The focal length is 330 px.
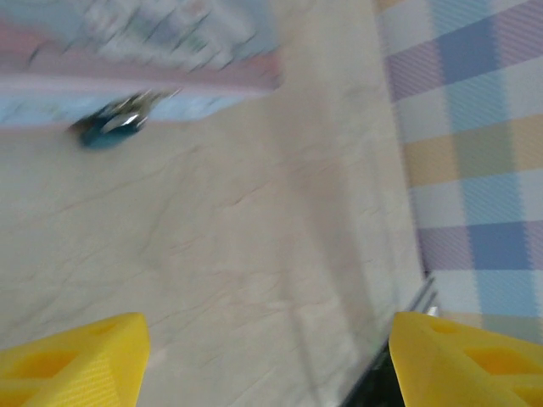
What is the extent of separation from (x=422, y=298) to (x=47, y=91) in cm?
64.8

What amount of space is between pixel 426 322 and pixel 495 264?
65.5 centimetres

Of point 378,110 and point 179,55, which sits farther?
point 378,110

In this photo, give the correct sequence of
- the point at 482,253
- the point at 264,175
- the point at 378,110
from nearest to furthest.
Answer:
1. the point at 264,175
2. the point at 378,110
3. the point at 482,253

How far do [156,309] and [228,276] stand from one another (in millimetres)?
63

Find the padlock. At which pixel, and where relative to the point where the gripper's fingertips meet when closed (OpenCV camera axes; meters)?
(109, 131), offset (-0.080, -0.072, 0.074)

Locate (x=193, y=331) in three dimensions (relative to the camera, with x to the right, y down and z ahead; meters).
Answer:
(-0.049, 0.085, 0.223)

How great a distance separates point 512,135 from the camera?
0.56 meters

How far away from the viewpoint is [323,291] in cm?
35.4

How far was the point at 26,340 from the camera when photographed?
15.3 centimetres

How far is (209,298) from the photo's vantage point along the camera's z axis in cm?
23.8

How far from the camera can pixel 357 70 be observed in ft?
1.63

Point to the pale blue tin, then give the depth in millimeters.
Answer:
[127, 51], 127 millimeters

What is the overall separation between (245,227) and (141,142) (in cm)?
10.6

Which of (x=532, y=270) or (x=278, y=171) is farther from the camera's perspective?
(x=532, y=270)

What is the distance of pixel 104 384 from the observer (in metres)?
0.07

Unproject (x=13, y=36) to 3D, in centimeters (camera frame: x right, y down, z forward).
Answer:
(-7.6, -5.0, 9.8)

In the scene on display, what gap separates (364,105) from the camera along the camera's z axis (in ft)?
1.64

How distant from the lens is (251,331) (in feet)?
0.87
